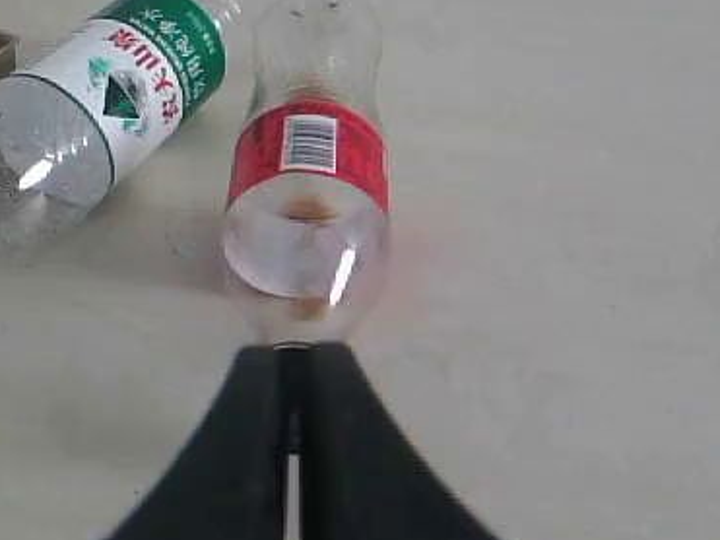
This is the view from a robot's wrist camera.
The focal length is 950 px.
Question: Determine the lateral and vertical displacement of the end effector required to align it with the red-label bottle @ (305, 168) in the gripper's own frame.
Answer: Right: 0.4 centimeters / down: 4.7 centimeters.

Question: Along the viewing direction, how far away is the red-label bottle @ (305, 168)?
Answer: Around 33.2 centimeters.

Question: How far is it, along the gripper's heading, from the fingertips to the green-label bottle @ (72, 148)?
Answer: Around 24.6 centimeters.

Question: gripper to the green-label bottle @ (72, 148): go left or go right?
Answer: Left.

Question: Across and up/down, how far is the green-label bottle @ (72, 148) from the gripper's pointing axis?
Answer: Left: 8.5 centimeters / down: 5.3 centimeters.

